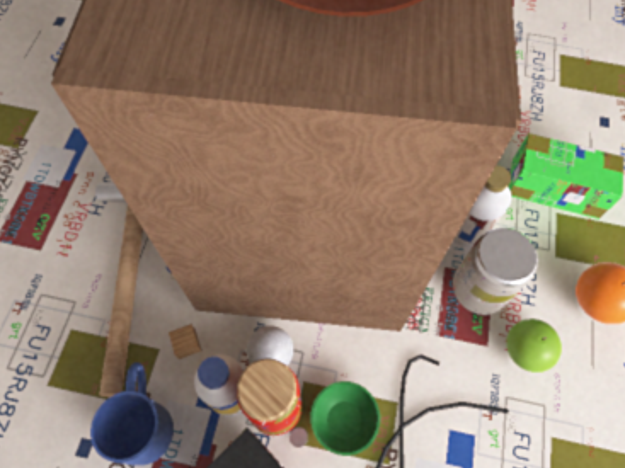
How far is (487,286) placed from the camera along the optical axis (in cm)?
66.8

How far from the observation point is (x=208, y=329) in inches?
29.59

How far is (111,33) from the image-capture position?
34.3 centimetres

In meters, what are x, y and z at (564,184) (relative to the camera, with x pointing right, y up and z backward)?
(0.339, 0.066, -0.760)

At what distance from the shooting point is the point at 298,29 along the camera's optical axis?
34.5 centimetres

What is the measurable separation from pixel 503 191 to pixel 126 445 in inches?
20.81

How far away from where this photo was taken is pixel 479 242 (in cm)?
66.6

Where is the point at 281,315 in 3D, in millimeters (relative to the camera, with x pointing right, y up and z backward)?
(-38, -102, -739)

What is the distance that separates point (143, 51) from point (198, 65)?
35mm

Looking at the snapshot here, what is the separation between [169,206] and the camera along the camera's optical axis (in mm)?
468

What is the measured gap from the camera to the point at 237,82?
329 mm

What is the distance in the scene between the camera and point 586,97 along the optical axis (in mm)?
897

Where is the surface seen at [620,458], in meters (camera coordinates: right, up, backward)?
(0.363, -0.263, -0.692)

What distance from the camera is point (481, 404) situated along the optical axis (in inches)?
28.19
